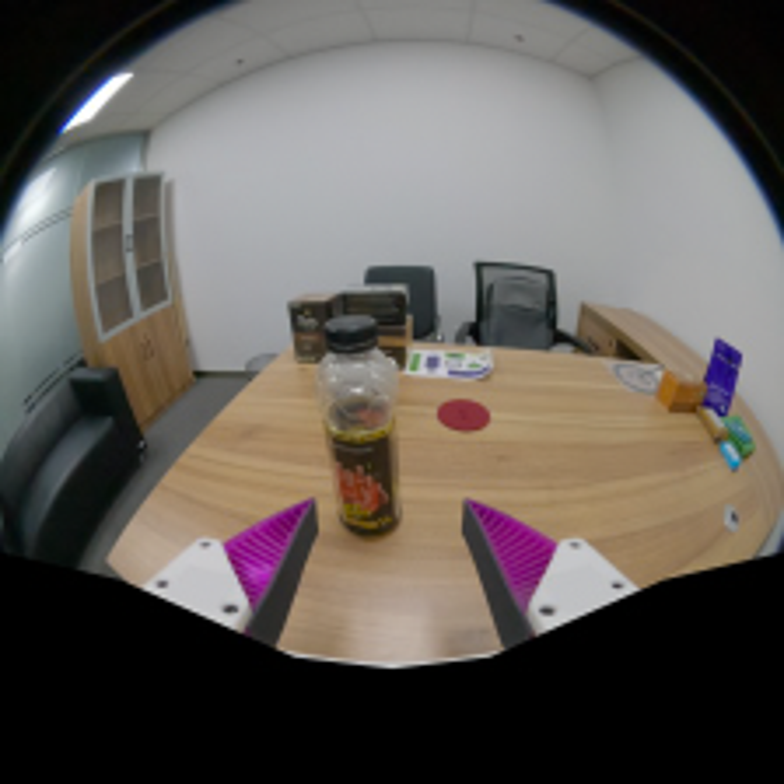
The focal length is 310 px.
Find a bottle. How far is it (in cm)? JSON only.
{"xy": [358, 386], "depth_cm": 22.6}
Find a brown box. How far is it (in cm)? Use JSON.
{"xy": [309, 313], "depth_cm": 63.8}
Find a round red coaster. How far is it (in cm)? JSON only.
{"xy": [460, 414], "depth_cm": 50.7}
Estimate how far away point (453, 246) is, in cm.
163.9
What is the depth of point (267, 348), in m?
2.121
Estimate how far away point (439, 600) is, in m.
0.239
